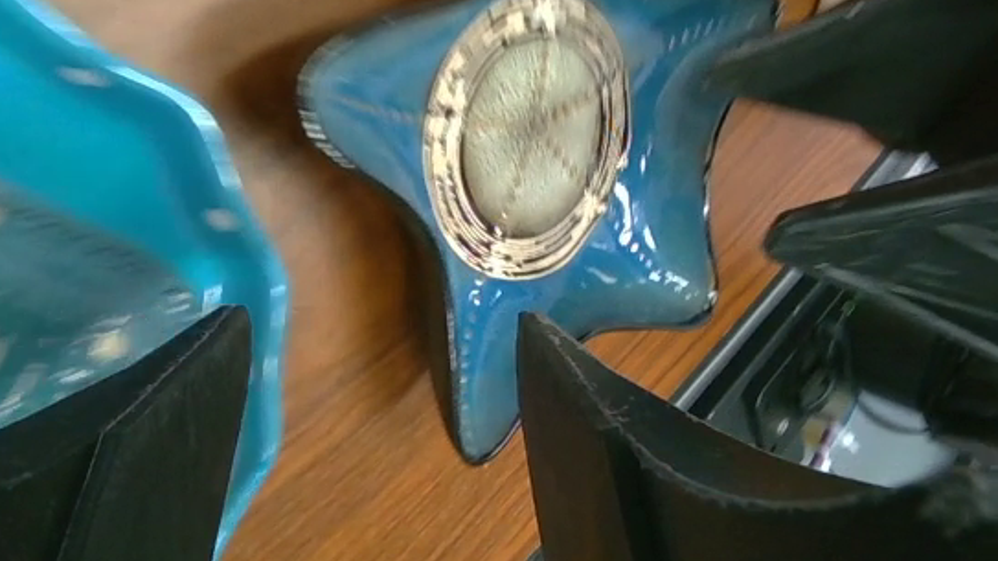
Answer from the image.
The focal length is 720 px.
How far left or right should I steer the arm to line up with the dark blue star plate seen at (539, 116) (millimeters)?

Roughly 52 millimeters right.

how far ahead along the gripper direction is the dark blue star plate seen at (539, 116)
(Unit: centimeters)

Roughly 11.9 centimeters ahead of the tips.

